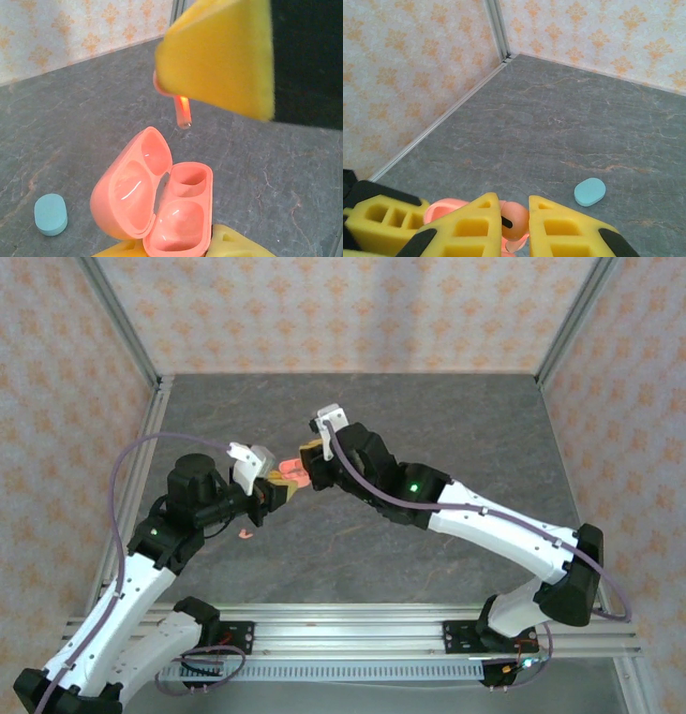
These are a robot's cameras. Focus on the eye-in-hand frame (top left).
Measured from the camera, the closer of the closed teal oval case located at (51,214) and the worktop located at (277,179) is the closed teal oval case.
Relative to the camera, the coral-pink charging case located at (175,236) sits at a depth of eight centimetres.
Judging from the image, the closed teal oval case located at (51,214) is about six centimetres long.
